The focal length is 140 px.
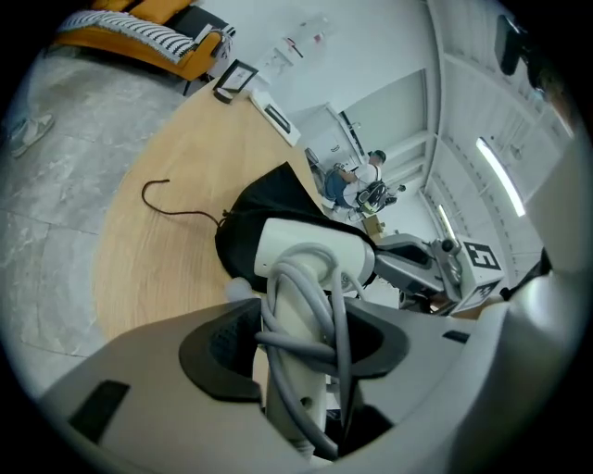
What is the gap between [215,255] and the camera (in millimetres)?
158

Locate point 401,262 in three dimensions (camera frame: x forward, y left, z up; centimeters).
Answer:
(14.0, -12.9, -3.6)

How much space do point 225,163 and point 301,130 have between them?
188.8cm

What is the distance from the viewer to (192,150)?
0.172 m

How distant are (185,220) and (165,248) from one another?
41mm

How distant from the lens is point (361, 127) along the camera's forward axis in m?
1.935

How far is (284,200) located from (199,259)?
22.9cm

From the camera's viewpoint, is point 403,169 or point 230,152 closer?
point 230,152

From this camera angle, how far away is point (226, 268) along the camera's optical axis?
162 millimetres

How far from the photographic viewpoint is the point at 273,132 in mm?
439

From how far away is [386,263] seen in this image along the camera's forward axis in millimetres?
140

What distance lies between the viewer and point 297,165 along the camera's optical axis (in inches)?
19.19

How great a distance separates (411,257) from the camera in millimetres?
166

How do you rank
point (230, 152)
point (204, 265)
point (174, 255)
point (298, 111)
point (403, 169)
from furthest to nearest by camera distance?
point (403, 169) → point (298, 111) → point (230, 152) → point (204, 265) → point (174, 255)

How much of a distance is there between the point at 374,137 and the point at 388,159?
2.598 feet

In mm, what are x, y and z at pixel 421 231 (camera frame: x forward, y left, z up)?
(3911, -4484, 22)

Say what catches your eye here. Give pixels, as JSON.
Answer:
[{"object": "grey cord", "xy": [321, 306]}]

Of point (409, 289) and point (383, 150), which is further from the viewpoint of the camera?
point (383, 150)
